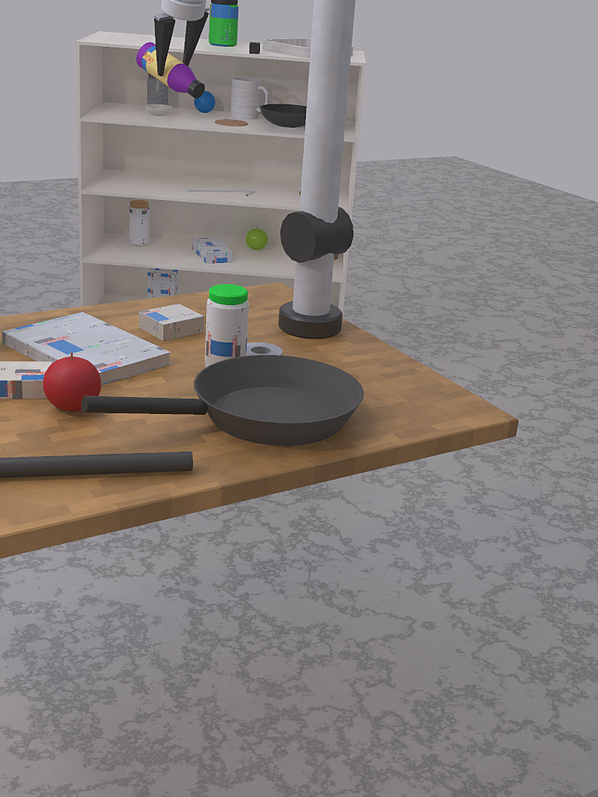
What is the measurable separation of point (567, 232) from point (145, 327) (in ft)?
14.534

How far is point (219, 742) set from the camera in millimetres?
2015

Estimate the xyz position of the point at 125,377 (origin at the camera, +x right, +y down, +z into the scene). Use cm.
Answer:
(-26.1, -3.1, 160.4)

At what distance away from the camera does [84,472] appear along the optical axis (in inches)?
51.51

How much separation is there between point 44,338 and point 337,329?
49.1 cm

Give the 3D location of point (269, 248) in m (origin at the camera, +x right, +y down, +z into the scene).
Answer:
(-0.097, -0.497, 3.533)

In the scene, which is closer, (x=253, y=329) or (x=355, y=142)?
(x=253, y=329)

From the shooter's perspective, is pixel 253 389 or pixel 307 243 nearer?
pixel 253 389

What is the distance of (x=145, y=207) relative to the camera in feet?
11.175

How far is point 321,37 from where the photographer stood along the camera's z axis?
5.366 ft

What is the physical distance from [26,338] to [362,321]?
2669mm

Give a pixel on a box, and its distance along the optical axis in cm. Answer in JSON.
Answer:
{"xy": [170, 322], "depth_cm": 175.0}

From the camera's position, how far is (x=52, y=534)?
3.982 feet

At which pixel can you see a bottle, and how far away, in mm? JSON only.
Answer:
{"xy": [172, 71], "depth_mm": 1923}

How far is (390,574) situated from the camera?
8.469 feet

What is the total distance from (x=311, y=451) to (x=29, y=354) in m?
0.509

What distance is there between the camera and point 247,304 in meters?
1.612

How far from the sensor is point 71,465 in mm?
1301

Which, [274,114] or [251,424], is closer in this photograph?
[251,424]
